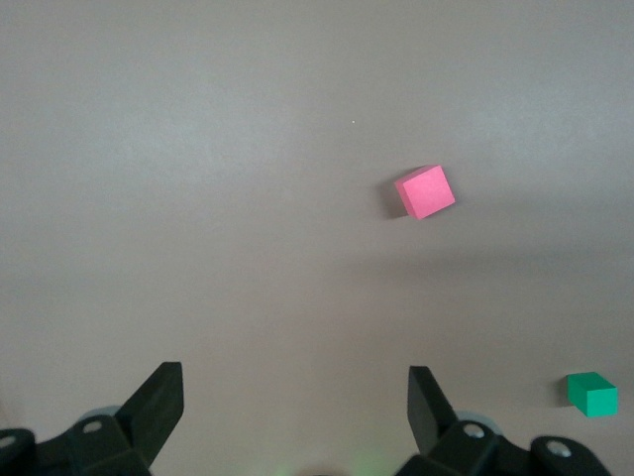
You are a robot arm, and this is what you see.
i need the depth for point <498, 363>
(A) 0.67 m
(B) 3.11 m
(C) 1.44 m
A
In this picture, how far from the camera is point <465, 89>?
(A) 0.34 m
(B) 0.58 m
B
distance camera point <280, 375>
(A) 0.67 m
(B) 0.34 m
A
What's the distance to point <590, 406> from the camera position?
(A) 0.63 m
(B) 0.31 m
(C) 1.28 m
A
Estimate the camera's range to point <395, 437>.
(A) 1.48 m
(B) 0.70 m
B
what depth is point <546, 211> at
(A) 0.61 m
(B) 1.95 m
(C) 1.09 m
A
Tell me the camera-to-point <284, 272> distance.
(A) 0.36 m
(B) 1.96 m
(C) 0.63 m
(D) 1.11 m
C
